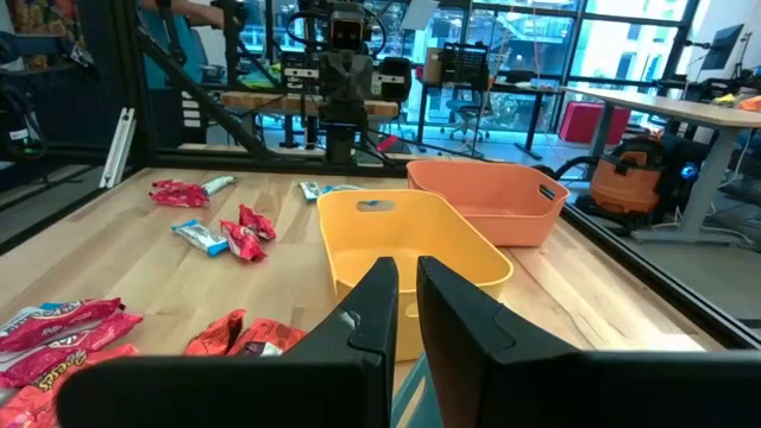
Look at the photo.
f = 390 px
The red wrapper at pixel (41, 325) sits on which side of the fingers, left or right? Left
How far do the arm's fingertips sit from the red-wrapped candy at pixel (252, 219)? In inches, please. About 16.3 inches
How much should the hand move up or down, in its own frame, to line up with the red wrapper at pixel (41, 325)? In inches, please. Down: 4.8 inches
How far does the hand have to reach forward to get level with the red wrapper at pixel (41, 325)? In inches, please. About 5.5 inches
